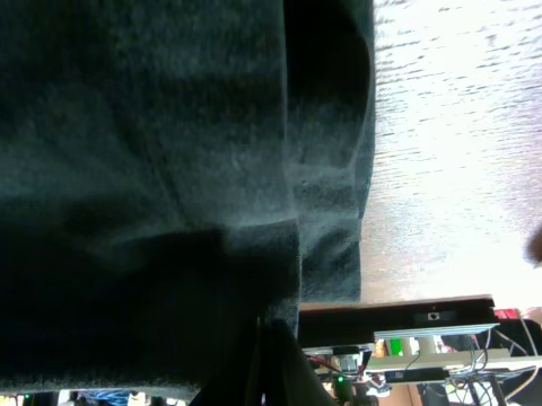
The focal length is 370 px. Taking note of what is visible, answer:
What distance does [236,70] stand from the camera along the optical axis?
0.07 m

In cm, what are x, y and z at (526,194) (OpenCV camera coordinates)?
(9.4, -0.3, 13.6)

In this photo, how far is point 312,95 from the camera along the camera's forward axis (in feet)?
0.24

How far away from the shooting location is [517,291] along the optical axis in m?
0.29

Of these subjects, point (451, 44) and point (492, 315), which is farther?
point (492, 315)

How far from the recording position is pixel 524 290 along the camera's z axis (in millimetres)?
287

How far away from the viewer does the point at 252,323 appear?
8.8 centimetres

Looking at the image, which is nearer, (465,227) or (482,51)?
(482,51)

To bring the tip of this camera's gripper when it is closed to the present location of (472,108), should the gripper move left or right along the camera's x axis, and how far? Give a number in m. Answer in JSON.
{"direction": "right", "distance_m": 0.053}

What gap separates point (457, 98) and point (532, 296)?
0.30 m

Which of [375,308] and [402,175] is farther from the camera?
[375,308]

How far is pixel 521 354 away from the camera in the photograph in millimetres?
1208

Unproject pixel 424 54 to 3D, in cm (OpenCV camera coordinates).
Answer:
(3.1, -3.1, 7.5)

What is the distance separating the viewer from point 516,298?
0.31 m

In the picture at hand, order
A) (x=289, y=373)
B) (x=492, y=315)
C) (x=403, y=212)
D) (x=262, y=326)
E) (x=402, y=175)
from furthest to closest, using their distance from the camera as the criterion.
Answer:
(x=492, y=315) > (x=403, y=212) > (x=402, y=175) > (x=262, y=326) > (x=289, y=373)

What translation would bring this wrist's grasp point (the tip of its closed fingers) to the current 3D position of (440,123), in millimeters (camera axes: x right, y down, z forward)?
(47, -55, 1)

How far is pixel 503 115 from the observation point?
0.309 ft

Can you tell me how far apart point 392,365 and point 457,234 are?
114.5 cm

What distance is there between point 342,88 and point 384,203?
75 millimetres

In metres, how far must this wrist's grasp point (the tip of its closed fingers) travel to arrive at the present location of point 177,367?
0.05

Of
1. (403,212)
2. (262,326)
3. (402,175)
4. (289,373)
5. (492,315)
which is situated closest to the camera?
(289,373)

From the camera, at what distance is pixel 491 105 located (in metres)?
0.09

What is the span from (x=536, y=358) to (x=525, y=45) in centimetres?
150.7

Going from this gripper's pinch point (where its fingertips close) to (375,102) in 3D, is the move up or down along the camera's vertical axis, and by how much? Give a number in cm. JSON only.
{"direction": "up", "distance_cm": 5.8}

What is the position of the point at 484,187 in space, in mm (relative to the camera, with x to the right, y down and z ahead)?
(75, -5, 130)

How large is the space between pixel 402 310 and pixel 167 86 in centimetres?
30.7
